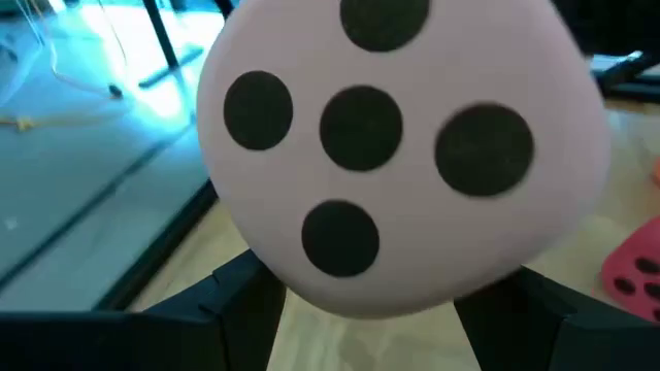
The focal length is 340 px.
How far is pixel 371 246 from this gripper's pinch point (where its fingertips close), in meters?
0.046

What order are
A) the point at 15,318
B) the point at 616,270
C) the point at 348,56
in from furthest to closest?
the point at 616,270 → the point at 348,56 → the point at 15,318

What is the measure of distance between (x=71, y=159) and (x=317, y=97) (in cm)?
212.1

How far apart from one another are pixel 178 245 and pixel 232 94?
378 mm

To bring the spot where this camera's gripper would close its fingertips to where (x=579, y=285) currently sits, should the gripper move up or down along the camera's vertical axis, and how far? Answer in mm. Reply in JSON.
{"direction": "down", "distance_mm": 79}

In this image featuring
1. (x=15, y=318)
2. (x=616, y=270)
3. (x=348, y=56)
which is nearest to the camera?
(x=15, y=318)

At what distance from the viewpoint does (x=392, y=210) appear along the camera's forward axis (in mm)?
62

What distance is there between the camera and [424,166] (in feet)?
0.199

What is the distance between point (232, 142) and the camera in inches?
2.64

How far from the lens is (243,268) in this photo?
78 millimetres

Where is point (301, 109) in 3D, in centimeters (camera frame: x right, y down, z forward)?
(-0.6, -1.5, 6.3)

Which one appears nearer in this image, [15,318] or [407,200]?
[15,318]

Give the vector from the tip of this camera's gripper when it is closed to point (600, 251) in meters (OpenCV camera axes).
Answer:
(0.283, 0.050, 0.252)

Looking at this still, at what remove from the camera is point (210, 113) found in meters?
0.067

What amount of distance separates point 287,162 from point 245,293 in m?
0.028

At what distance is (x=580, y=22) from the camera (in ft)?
0.484

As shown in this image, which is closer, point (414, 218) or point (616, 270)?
point (414, 218)

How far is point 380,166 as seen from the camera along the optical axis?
6.2cm

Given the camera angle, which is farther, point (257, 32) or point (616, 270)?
point (616, 270)

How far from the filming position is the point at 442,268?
63 mm

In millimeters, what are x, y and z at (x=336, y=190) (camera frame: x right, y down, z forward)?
(1, 0, 64)

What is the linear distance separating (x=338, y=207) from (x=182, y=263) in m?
0.364

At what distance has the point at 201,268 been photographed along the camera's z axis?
0.370 m

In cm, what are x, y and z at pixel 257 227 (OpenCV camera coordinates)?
(-1.6, 0.8, 7.0)

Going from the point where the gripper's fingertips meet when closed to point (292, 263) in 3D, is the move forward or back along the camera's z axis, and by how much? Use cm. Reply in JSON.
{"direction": "back", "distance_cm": 4.0}
